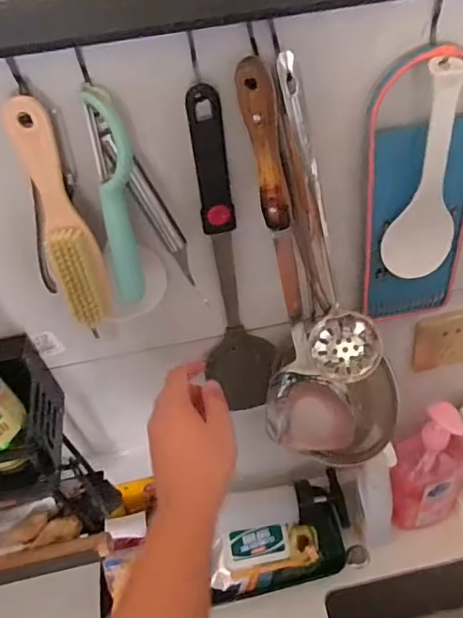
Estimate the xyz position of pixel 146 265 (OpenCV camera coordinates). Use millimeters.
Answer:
(-74, -37, 501)

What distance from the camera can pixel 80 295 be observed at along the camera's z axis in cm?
43.8

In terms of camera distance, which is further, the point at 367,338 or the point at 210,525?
the point at 367,338

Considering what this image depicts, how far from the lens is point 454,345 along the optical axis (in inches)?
25.33

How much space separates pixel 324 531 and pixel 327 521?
14 millimetres

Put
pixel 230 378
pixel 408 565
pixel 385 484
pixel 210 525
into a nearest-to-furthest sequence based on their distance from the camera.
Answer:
pixel 210 525, pixel 230 378, pixel 385 484, pixel 408 565

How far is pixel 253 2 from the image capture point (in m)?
0.412

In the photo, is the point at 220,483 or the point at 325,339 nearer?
the point at 220,483

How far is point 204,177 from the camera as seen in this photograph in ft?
1.467

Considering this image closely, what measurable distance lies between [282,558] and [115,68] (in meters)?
0.649

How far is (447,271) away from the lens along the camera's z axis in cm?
54.5

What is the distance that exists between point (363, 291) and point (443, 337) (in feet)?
0.516

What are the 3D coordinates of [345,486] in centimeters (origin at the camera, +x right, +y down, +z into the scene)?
(17.7, 27.4, 78.8)

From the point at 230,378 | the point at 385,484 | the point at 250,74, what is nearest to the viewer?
the point at 250,74

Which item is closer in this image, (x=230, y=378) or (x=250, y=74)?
(x=250, y=74)

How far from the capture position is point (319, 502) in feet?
2.469

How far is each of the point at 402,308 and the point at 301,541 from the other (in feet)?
1.303

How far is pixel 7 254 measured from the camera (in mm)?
557

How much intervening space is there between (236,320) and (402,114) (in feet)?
0.832

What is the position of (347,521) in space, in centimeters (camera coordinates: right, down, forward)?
(17.6, 32.0, 76.1)

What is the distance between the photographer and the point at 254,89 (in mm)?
394

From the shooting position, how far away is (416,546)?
762 millimetres
